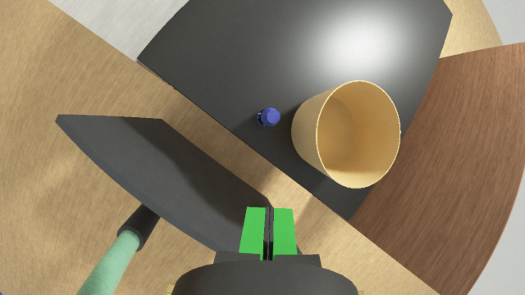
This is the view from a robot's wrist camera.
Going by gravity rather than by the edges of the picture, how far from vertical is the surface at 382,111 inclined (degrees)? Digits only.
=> 3
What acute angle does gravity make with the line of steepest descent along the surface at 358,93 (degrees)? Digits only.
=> 4
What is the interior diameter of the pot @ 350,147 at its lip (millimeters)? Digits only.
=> 225
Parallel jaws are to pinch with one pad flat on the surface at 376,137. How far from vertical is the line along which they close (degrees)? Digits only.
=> 86
